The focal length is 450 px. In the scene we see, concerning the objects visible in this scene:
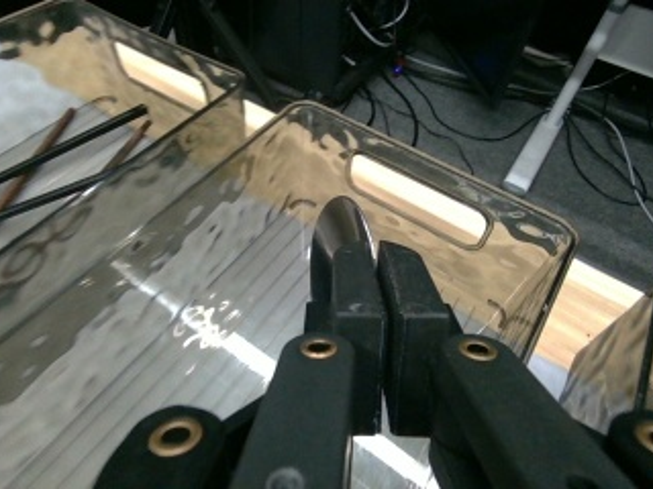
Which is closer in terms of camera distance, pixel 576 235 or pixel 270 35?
pixel 576 235

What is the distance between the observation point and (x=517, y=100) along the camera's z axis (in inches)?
58.95

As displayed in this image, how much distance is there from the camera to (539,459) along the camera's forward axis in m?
0.05

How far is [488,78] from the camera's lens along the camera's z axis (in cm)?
133.5

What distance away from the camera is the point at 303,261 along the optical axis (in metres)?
0.26

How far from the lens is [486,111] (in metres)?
1.47

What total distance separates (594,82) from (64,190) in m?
1.75

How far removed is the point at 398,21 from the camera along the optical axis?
4.498 feet

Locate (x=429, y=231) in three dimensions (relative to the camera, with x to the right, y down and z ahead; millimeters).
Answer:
(57, -7, 244)

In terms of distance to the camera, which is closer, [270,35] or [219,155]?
[219,155]

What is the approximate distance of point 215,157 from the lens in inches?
9.92

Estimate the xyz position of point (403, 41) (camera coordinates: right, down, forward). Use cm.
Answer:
(25.7, -68.2, 148.2)

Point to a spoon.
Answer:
[341, 227]

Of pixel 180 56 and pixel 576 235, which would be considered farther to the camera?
pixel 180 56

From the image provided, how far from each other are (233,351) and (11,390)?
0.307 ft

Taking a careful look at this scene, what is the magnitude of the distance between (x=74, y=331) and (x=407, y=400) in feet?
0.50

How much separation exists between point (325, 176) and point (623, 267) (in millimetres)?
1170

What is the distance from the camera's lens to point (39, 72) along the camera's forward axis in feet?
0.97
